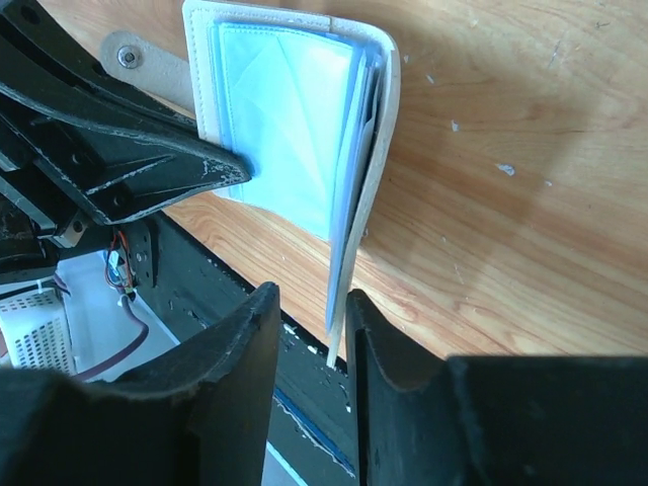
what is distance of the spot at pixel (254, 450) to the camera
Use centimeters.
9.8 centimeters
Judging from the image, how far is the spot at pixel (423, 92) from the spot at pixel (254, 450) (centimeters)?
14.2 centimeters
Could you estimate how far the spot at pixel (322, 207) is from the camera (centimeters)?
19.7 centimeters
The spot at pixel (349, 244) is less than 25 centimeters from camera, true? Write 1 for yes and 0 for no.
1
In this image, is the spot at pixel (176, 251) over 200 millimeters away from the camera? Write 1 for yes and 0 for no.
1
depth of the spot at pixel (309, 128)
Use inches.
6.9 inches
